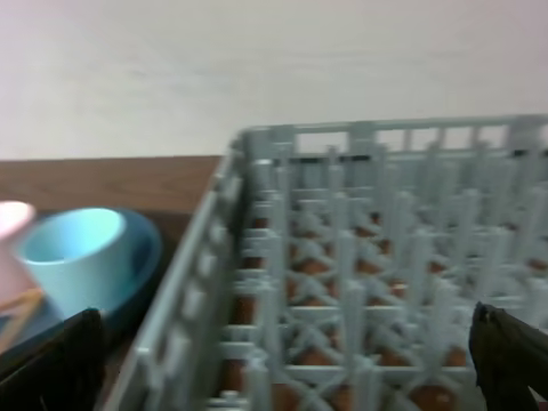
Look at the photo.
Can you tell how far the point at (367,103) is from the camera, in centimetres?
Approx. 56 centimetres
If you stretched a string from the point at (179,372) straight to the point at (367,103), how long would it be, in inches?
Approx. 19 inches
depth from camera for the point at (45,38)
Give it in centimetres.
Approx. 57 centimetres
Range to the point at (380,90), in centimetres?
Approx. 55 centimetres
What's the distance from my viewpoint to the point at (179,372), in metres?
Approx. 0.21 metres
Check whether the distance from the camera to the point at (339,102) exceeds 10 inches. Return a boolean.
True
